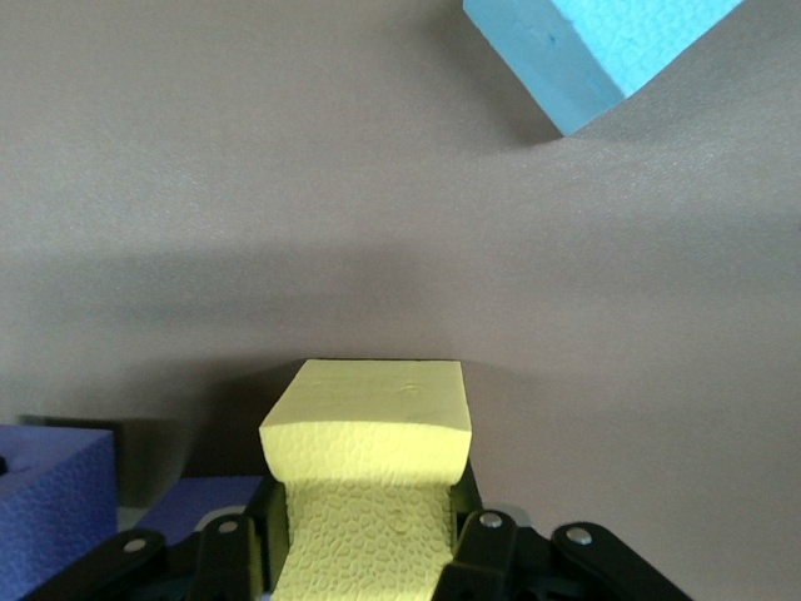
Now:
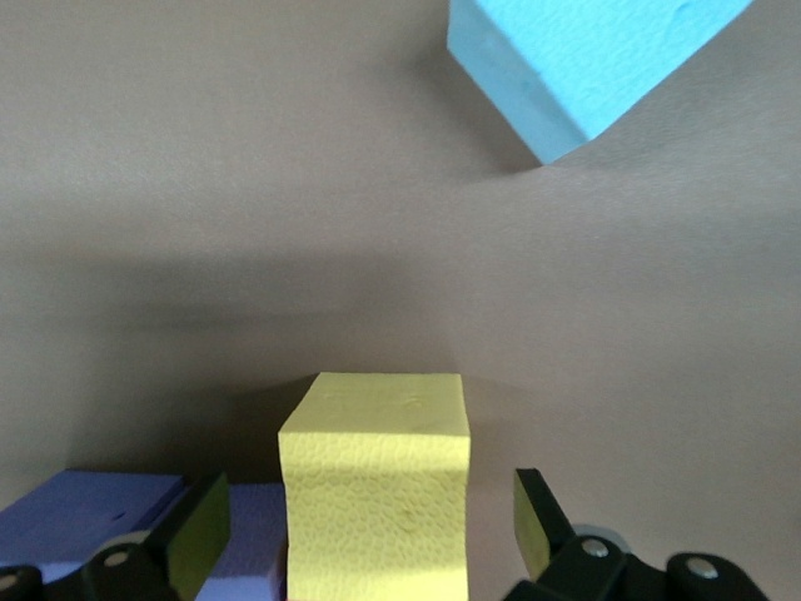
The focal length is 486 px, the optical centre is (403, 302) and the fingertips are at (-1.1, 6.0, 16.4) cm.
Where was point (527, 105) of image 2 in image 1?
[552, 65]
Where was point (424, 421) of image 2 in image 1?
[420, 409]
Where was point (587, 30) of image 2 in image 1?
out of view
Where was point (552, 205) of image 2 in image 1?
[573, 180]
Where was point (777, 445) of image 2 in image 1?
out of view
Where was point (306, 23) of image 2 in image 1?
out of view
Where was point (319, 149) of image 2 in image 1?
[324, 118]
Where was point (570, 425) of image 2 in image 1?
[587, 414]
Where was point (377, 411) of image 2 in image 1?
[369, 398]
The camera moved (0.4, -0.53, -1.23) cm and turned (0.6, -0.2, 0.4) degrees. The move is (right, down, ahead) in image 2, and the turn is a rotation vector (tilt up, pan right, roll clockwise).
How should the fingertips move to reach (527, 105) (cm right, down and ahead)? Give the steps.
Same point in image 1: (552, 65)
Lens distortion: small
With the camera's turn undone = (552, 65) rotated by (-0.6, 0.2, -0.4) degrees = (551, 70)
Shift in y = 70 − 105 = -35 px
Pixels from centre = 70 − 302 = -232 px
Depth = (focal length × move down − pixels from centre × move ahead) / shift = (486 × (-0.53) − (-232) × (-1.23)) / (-35) = (-257.58 − 285.36) / (-35) = -542.94 / (-35) = 15.5 cm
Right of the camera = (x − centre x) × depth / focal length = (527 − 403) × 15.5 / 486 = 4.0 cm
Down from the camera = (y − centre y) × depth / focal length = (105 − 302) × 15.5 / 486 = -6.3 cm
Offset = (right, down, depth) − fingertips = (4.0, -6.3, 15.5) − (-1.1, 6.0, 16.4) = (5.1, -12.3, -0.9) cm
Between the fingers? no
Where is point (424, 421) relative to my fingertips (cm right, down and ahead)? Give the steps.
Same point in image 1: (420, 409)
Lens distortion: small
With the camera's turn undone = (420, 409) rotated by (-0.6, 0.2, -0.4) degrees = (423, 414)
Shift in y = 414 − 421 = -7 px, too small to triangulate
Depth ≈ 15.4 cm
Right of the camera = (x − centre x) × depth / focal length = (424 − 403) × 15.4 / 486 = 0.7 cm
Down from the camera = (y − centre y) × depth / focal length = (421 − 302) × 15.4 / 486 = 3.8 cm
Offset = (right, down, depth) − fingertips = (0.7, 3.8, 15.4) − (-1.1, 6.0, 16.4) = (1.8, -2.2, -1.0) cm
Between the fingers? no
